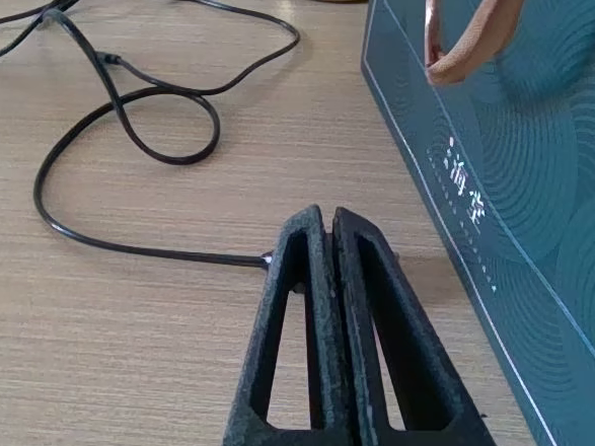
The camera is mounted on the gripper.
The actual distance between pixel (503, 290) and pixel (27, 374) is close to 20 cm.
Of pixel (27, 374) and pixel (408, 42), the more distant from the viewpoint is pixel (408, 42).
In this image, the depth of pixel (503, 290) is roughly 26 cm.
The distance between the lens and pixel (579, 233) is 20 cm.
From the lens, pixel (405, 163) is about 35 cm away.
